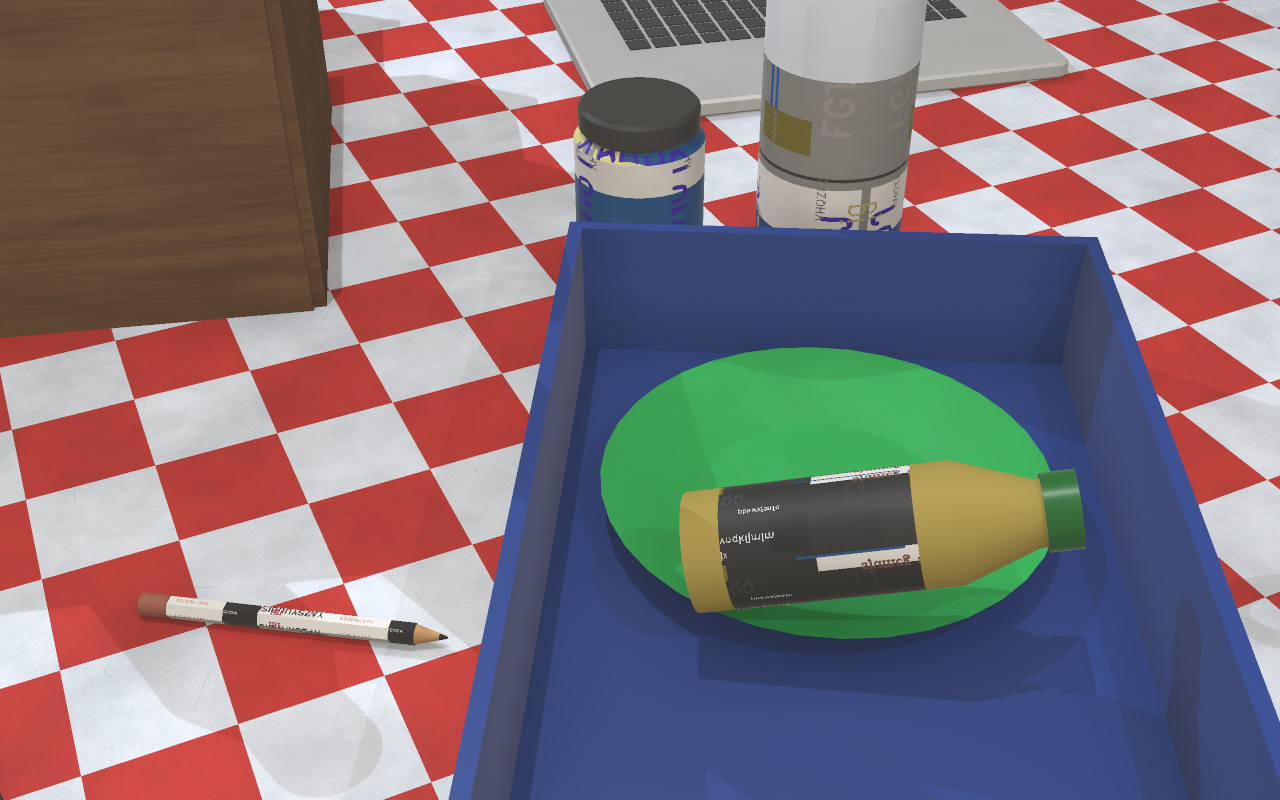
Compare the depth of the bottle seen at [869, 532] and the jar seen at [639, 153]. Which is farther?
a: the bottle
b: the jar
b
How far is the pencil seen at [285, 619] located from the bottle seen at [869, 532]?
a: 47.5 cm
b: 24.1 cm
b
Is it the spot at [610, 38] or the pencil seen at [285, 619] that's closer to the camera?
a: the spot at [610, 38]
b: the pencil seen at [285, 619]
b
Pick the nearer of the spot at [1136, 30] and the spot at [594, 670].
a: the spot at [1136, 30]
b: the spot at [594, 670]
b
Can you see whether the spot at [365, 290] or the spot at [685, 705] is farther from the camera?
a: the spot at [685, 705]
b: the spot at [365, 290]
b
